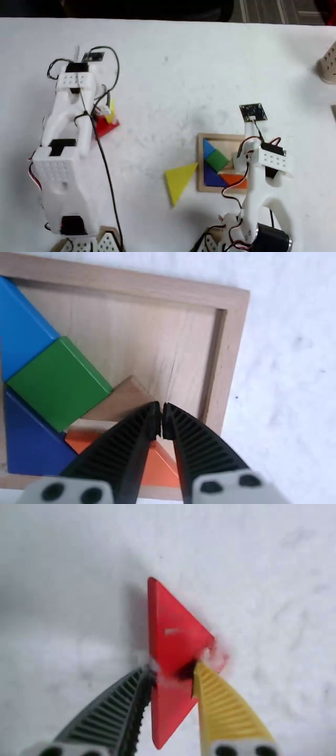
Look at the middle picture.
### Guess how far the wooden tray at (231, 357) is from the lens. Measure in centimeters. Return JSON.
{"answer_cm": 11.8}

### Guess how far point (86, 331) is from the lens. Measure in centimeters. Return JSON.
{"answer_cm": 11.5}

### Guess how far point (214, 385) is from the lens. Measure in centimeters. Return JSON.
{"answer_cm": 12.1}

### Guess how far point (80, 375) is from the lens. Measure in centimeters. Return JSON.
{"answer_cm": 11.2}

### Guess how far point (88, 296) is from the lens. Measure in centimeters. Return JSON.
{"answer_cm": 11.1}

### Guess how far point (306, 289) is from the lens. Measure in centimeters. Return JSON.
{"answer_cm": 11.7}

